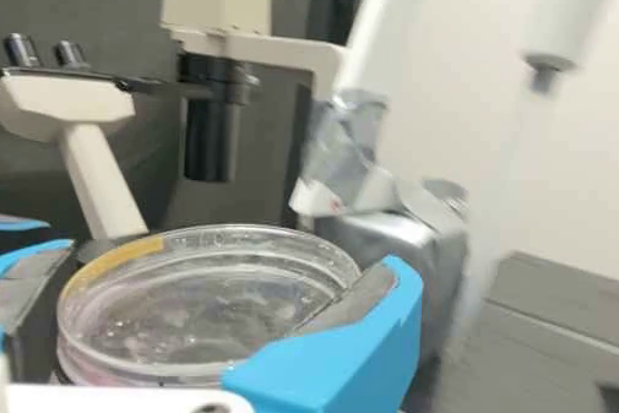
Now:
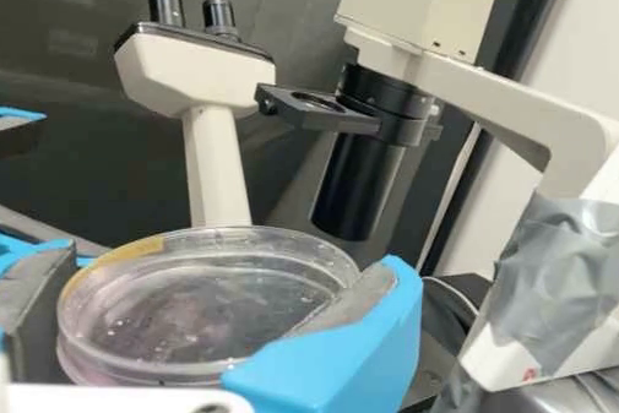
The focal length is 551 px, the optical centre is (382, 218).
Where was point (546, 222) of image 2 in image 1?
[318, 111]
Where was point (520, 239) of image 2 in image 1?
[309, 129]
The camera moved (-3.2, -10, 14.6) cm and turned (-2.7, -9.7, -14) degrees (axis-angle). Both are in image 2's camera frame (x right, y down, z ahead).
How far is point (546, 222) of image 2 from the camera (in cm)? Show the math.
Match in image 1: (318, 111)
Lens distortion: small
With the camera's turn undone = (318, 111) rotated by (2.7, 9.7, 14) degrees = (442, 83)
Shift in y = 83 - 222 = -139 px
Pixels from centre = 83 - 218 = -135 px
Depth = (focal length × move down - pixels from centre × move ahead) / shift = (551 × (-10) - (-135) × 14.6) / (-139) = (-5510 - (-1971)) / (-139) = -3539 / (-139) = 25.5 cm
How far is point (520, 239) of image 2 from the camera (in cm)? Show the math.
Match in image 1: (309, 129)
Lens distortion: small
With the camera's turn undone = (309, 129) rotated by (2.7, 9.7, 14) degrees = (429, 99)
Shift in y = 99 - 239 = -140 px
Pixels from centre = 99 - 218 = -119 px
Depth = (focal length × move down - pixels from centre × move ahead) / shift = (551 × (-10) - (-119) × 14.6) / (-140) = (-5510 - (-1737.4)) / (-140) = -3772.6 / (-140) = 26.9 cm
